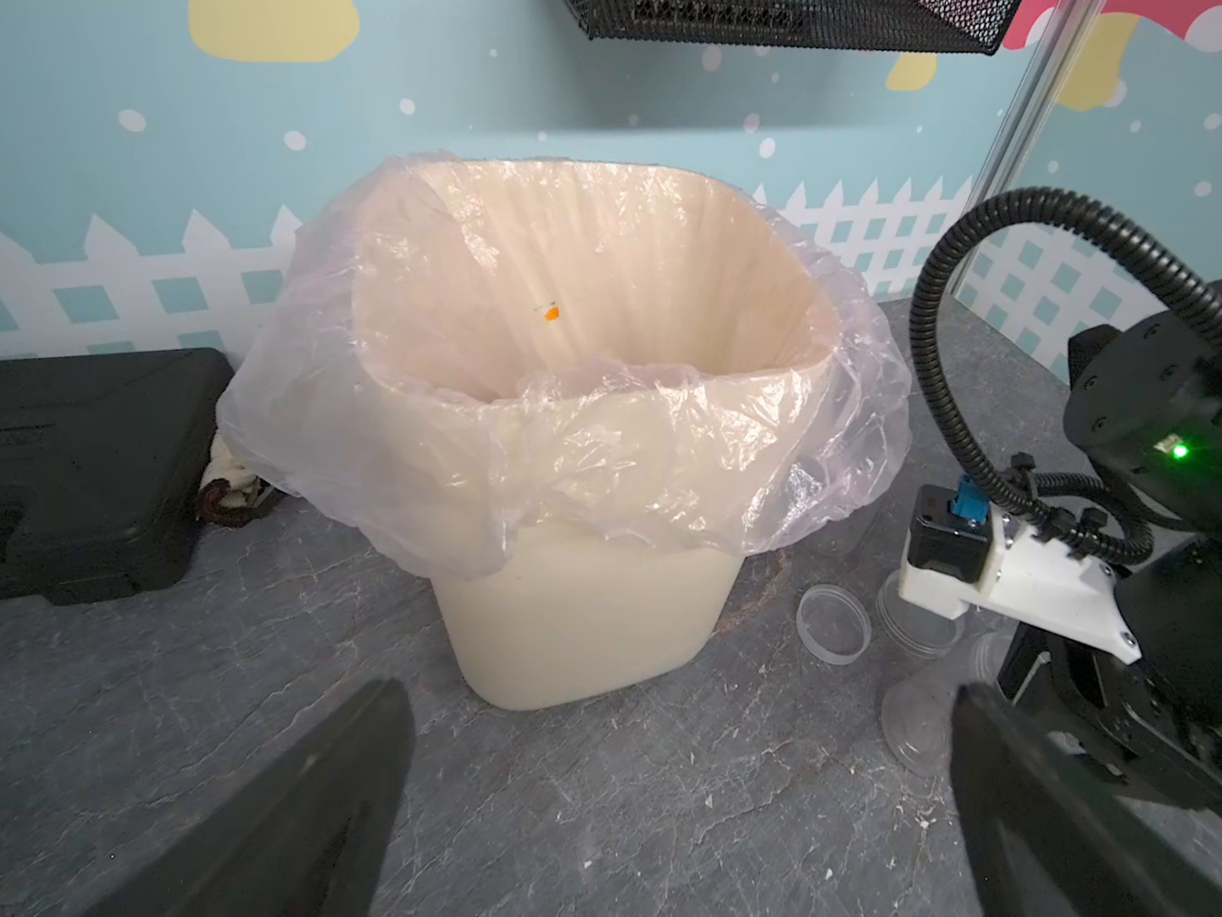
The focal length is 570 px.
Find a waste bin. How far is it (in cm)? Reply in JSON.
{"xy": [603, 438], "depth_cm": 18.5}
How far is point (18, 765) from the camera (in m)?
0.31
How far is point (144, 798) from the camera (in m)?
0.31
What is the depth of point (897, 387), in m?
0.24
